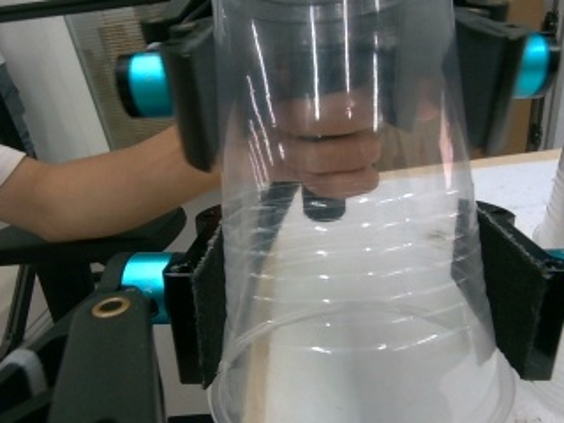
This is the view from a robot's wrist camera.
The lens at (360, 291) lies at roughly 7.7 cm from the camera.
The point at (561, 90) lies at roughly 172.5 cm from the camera.
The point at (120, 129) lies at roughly 269.6 cm from the camera.
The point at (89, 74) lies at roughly 253.6 cm from the camera.
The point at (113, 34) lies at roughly 244.6 cm from the camera.
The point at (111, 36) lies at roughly 244.9 cm from the camera.
